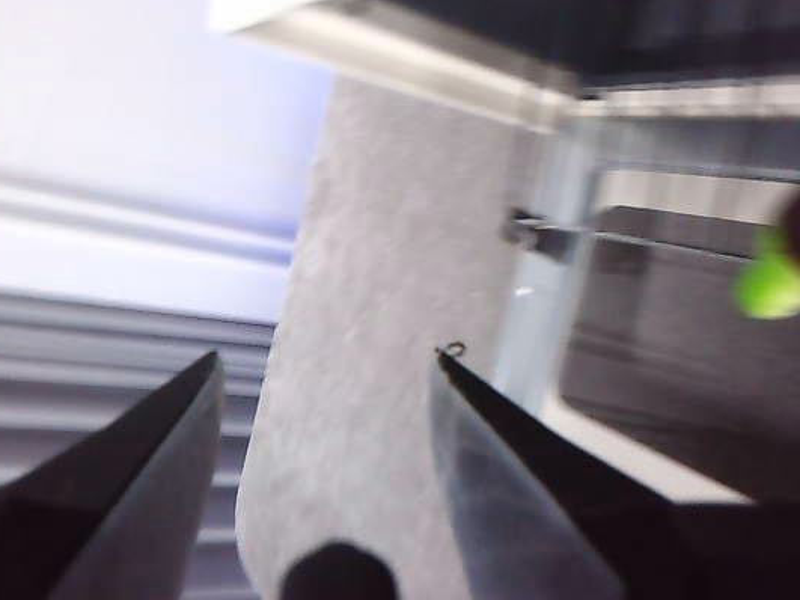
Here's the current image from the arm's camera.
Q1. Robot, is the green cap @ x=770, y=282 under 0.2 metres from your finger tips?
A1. yes

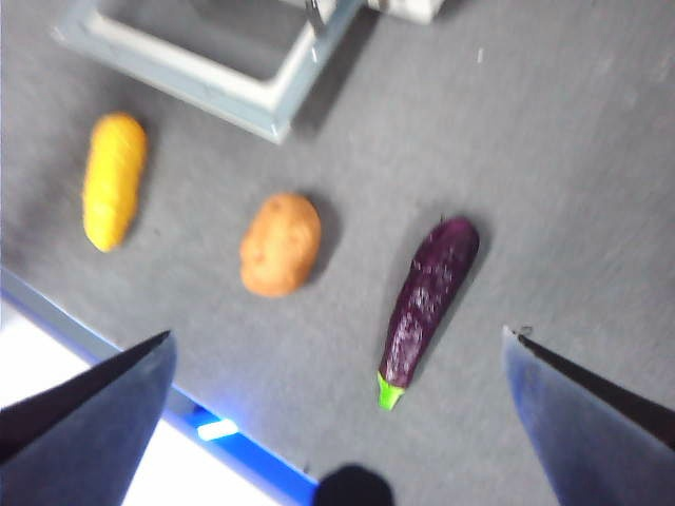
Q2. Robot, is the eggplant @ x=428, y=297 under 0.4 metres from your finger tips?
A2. yes

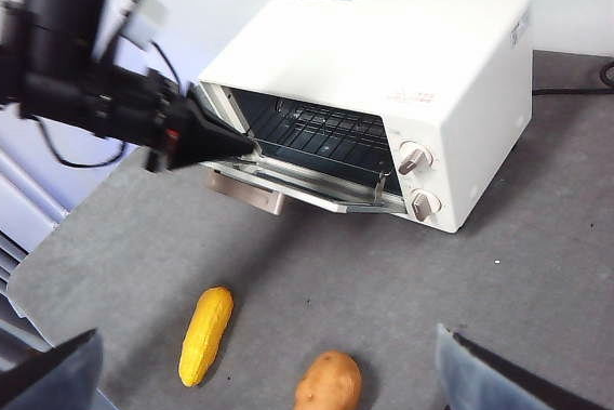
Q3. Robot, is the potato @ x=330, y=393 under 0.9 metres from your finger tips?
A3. yes

